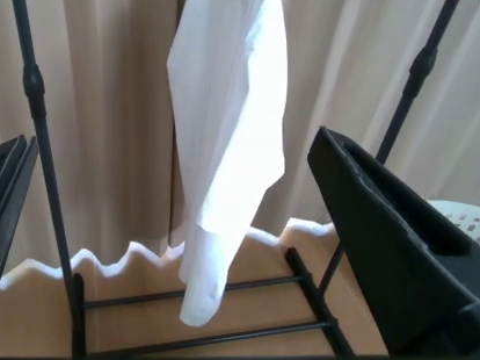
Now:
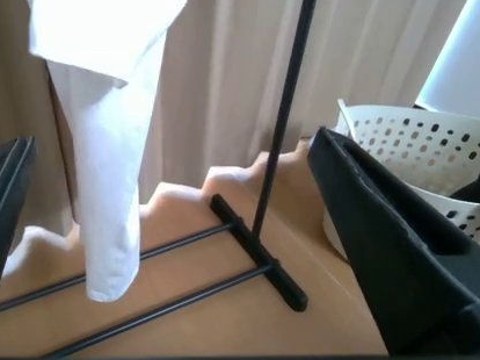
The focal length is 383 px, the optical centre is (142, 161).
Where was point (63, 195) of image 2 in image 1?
[165, 224]
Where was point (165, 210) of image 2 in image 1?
[245, 252]
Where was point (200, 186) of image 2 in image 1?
[278, 234]
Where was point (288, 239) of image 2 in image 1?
[351, 303]
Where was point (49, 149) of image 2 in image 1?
[163, 192]
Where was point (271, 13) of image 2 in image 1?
[370, 108]
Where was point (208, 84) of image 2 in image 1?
[301, 158]
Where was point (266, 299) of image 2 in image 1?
[319, 350]
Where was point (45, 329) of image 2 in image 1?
[137, 328]
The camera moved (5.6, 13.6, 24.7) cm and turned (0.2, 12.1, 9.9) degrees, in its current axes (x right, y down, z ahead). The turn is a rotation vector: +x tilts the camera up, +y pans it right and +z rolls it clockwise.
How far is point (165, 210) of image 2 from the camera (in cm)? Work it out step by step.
Match in image 1: (245, 252)
Lens distortion: small
With the camera's turn undone = (245, 252) rotated by (-0.2, -12.1, -9.9) degrees = (176, 238)
Disparity in y = 238 − 210 = 28 px
Pixels from centre = 238 − 161 = 77 px
Depth = (focal length × move down − pixels from centre × move ahead) ÷ disparity = (383 × 13.6 − 77 × 24.7) ÷ 28 = (5208.8 − 1901.9) ÷ 28 = 3306.9 ÷ 28 = 118.1 cm
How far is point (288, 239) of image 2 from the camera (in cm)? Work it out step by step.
Match in image 1: (351, 303)
Lens distortion: small
With the camera's turn undone = (351, 303) rotated by (-0.2, -12.1, -9.9) degrees = (275, 264)
Disparity in y = 264 − 239 = 25 px
Pixels from centre = 264 − 161 = 103 px
Depth = (focal length × move down − pixels from centre × move ahead) ÷ disparity = (383 × 13.6 − 103 × 24.7) ÷ 25 = (5208.8 − 2544.1) ÷ 25 = 2664.7 ÷ 25 = 106.6 cm
